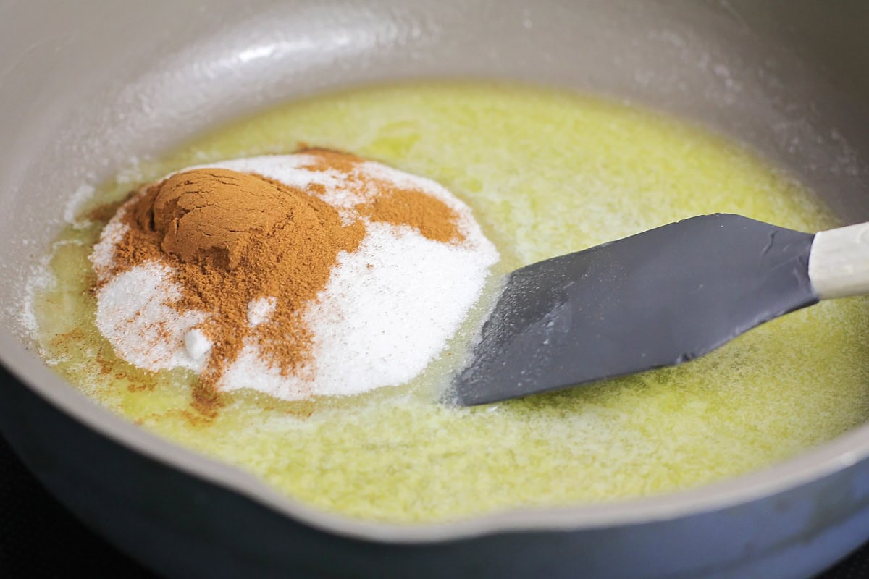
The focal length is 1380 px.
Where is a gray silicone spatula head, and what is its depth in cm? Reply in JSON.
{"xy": [636, 305], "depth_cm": 32.8}
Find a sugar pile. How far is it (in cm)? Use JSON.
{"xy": [344, 316], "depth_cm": 33.7}
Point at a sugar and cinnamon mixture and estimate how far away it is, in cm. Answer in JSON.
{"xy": [288, 274], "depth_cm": 34.0}
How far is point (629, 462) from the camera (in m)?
0.319
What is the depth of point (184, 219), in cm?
35.0
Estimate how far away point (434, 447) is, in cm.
32.1
